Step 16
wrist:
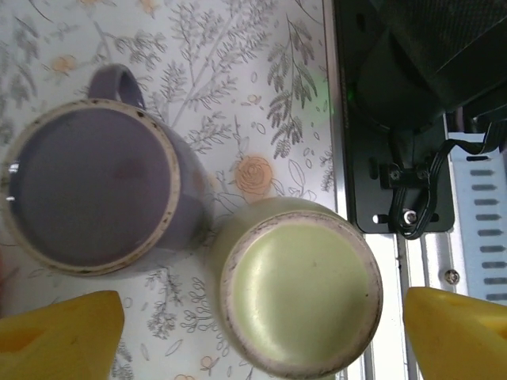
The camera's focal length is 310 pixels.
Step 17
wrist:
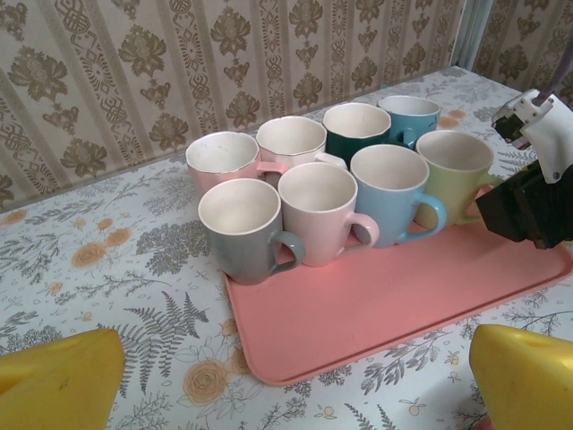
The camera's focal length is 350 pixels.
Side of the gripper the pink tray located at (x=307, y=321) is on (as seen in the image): right
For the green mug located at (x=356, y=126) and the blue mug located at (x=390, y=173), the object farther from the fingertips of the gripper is the green mug.
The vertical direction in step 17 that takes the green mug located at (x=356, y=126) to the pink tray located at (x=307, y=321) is down.
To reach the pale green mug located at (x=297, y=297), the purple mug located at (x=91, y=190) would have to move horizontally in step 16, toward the right.
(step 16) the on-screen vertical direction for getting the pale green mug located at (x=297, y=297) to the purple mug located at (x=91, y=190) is up
